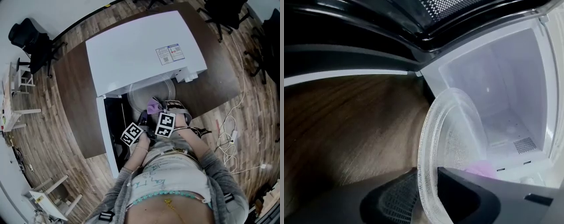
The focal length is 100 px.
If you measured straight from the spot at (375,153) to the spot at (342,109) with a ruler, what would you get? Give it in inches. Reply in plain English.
They're about 1.8 inches apart.
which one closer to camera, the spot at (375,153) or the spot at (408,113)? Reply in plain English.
The closer one is the spot at (375,153).
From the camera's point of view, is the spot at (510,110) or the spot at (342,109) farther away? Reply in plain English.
The spot at (510,110) is further away.
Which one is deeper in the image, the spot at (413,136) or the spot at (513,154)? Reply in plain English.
The spot at (513,154) is the more distant one.
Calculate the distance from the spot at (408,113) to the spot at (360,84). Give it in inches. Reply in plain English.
The distance is about 2.8 inches.
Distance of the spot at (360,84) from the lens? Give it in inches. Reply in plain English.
3.4 inches from the camera.
